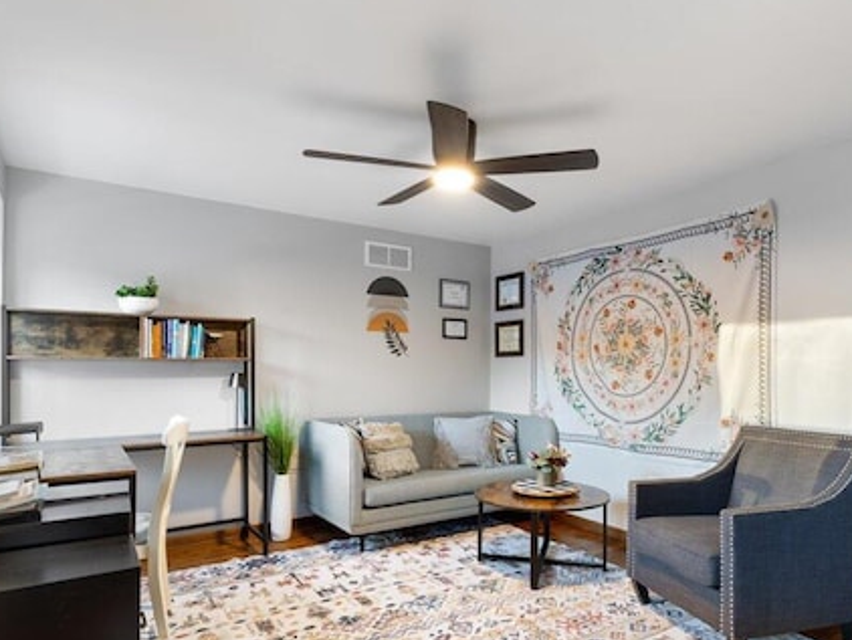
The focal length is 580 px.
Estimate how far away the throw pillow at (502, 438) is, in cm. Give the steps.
Edges: (502, 418), (506, 464)
Actual span ≈ 36.4 cm
Apparent span = √((506 − 502)² + (464 − 418)²) = 46 px
Distance = focal length × actual span / apparent span = 580 × 36.4 / 46 = 459.0 cm
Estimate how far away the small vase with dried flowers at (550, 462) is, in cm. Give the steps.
Edges: (549, 444), (549, 486)
Actual span ≈ 24.1 cm
Apparent span = 486 − 444 = 42 px
Distance = focal length × actual span / apparent span = 580 × 24.1 / 42 = 332.8 cm
